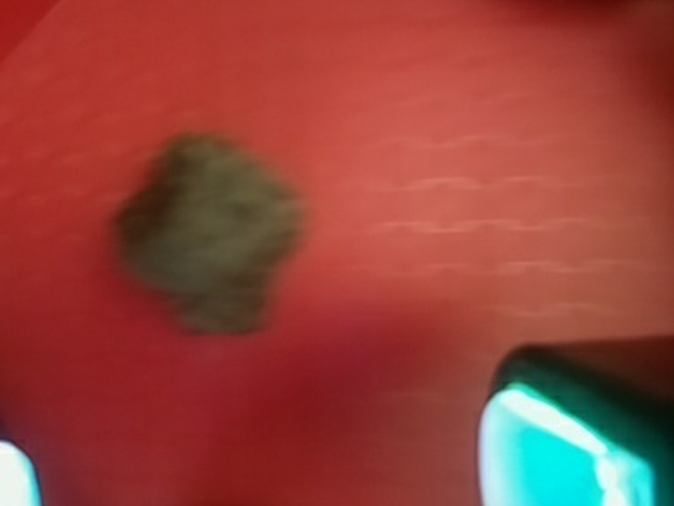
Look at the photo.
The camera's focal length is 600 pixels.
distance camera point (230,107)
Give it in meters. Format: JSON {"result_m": 0.116}
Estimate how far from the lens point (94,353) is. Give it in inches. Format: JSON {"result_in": 4.4}
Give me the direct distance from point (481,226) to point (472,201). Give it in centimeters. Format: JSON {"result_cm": 0.5}
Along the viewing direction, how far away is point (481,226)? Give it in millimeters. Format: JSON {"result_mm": 118}
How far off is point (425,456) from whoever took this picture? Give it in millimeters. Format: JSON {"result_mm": 116}
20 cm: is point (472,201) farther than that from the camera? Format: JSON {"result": false}
